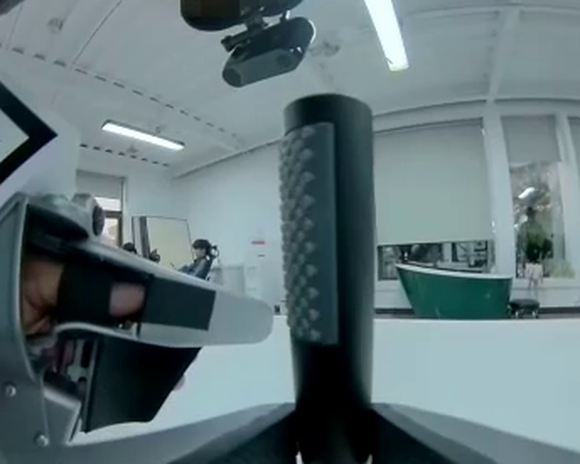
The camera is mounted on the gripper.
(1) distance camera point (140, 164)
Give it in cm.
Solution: Approximately 458.6 centimetres.
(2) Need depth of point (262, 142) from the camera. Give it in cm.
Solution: About 400.2 centimetres from the camera.
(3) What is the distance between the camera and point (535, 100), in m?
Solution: About 2.212 metres from the camera.
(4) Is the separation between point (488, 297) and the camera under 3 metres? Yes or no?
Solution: Yes.
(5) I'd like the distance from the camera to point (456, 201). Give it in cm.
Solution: It's about 276.4 centimetres away.
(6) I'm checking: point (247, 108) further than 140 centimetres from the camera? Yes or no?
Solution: Yes.
